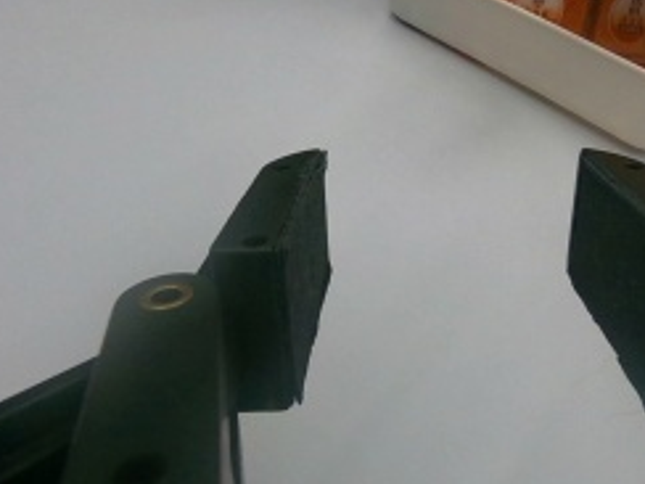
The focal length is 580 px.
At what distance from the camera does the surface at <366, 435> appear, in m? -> 0.201 m, roughly.
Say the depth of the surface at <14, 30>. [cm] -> It's 34.9 cm away.
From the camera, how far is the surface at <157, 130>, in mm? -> It's 299 mm away.
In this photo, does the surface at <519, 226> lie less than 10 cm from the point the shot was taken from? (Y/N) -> N
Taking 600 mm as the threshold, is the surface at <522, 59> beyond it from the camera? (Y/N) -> N
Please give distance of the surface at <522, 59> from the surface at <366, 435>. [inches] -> 9.4 in or so.
